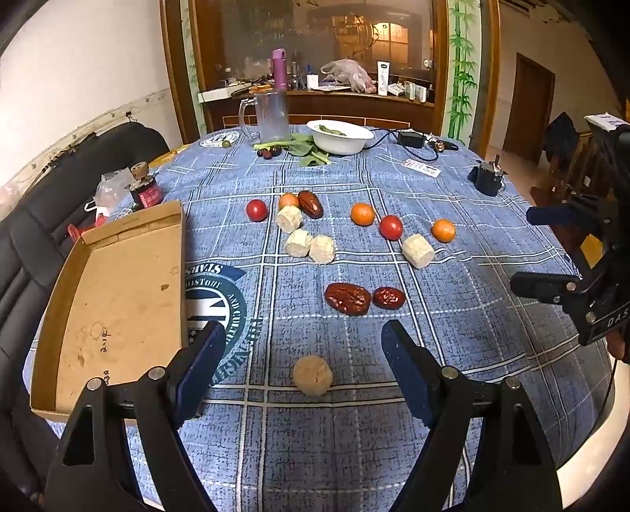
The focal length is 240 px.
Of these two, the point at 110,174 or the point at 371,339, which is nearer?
the point at 371,339

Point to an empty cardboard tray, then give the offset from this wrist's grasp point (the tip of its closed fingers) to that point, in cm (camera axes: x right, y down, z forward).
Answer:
(117,284), offset (-24.2, -0.1, 11.8)

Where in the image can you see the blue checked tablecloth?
(491, 256)

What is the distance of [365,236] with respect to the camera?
0.304m

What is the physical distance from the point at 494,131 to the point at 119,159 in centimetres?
185.3

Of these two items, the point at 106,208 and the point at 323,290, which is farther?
the point at 106,208

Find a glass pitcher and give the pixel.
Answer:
[272,114]

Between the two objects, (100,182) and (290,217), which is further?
(100,182)

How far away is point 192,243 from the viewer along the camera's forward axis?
311mm

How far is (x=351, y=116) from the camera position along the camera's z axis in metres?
0.918

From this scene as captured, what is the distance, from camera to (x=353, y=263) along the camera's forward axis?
0.271m

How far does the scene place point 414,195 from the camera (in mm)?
379

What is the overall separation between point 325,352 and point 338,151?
0.420 m

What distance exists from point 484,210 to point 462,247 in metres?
0.146

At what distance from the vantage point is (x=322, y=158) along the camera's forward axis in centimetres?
46.8

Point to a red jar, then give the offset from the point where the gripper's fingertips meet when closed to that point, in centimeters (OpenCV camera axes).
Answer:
[145,191], offset (-29.0, -15.7, 23.6)

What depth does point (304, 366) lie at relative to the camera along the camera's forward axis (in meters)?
0.162

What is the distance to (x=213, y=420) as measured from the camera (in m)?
0.151

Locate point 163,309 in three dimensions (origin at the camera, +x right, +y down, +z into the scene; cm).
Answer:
(-15.0, 5.5, 22.6)

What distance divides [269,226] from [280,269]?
82 mm

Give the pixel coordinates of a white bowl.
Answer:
[340, 136]

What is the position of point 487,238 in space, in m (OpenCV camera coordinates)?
(0.281, -0.030, 0.291)
